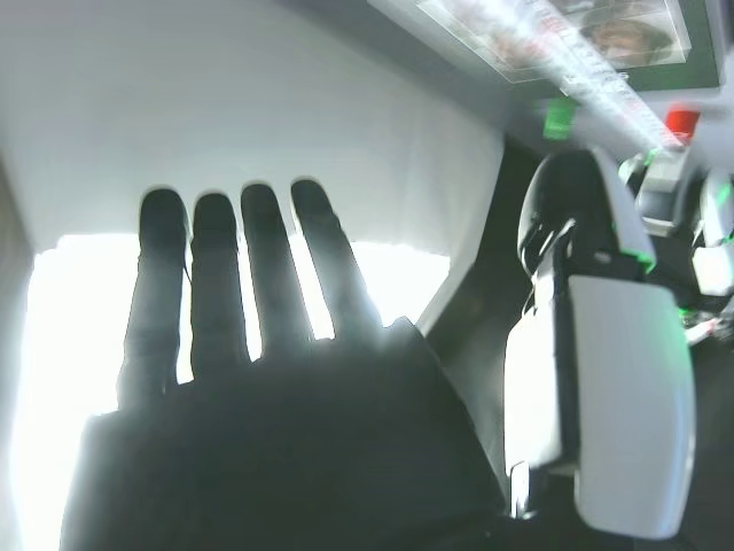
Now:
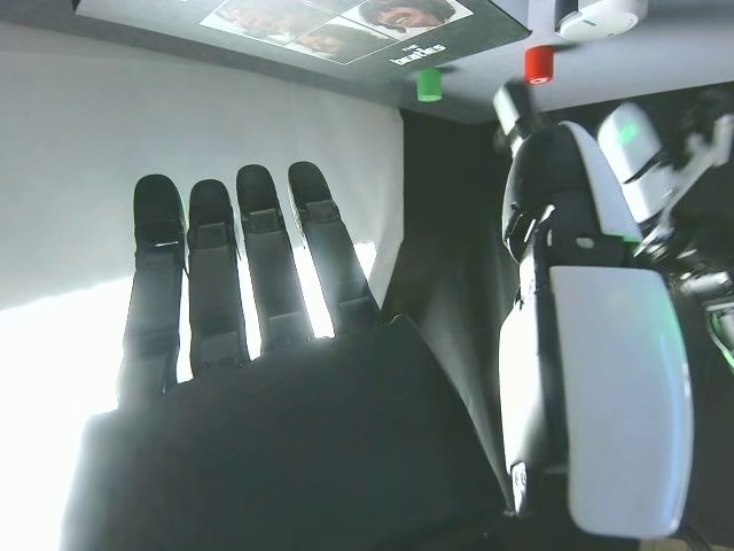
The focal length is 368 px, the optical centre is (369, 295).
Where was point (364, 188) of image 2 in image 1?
[455, 205]
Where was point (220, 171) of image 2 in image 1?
[340, 156]
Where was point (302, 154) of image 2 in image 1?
[413, 158]
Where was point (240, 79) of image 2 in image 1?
[381, 70]
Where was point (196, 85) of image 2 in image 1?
[344, 66]
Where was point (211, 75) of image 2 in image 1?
[359, 59]
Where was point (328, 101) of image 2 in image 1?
[448, 112]
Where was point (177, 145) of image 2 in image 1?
[311, 120]
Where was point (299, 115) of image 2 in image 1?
[421, 119]
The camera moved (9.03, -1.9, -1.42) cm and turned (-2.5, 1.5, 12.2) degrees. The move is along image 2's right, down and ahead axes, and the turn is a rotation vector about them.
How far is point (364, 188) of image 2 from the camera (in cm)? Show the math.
Match in image 1: (455, 205)
Lens distortion: small
Without the rotation = (455, 205) rotated by (2.5, -1.5, -12.2) degrees = (423, 173)
Shift in x = 423 - 364 = 59 px
Pixels from centre = 423 - 369 = 54 px
Depth = (focal length · move right - pixels from centre · move ahead) / shift = (368 · 9.03 - 54 · (-1.42)) / 59 = (3323.04 - (-76.68)) / 59 = 3399.72 / 59 = 57.6 cm
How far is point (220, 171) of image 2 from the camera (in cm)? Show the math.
Match in image 1: (340, 156)
Lens distortion: small
Without the rotation = (340, 156) rotated by (2.5, -1.5, -12.2) degrees = (299, 148)
Shift in x = 299 - 220 = 79 px
Pixels from centre = 299 - 369 = -70 px
Depth = (focal length · move right - pixels from centre · move ahead) / shift = (368 · 9.03 - (-70) · (-1.42)) / 79 = (3323.04 - 99.4) / 79 = 3223.64 / 79 = 40.8 cm
